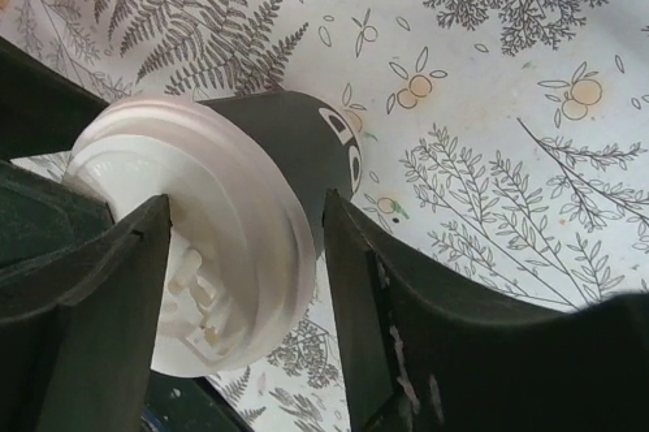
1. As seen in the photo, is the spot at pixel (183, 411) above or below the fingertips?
below
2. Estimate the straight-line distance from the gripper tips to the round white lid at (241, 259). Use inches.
0.7 inches
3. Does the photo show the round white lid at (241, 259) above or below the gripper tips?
below
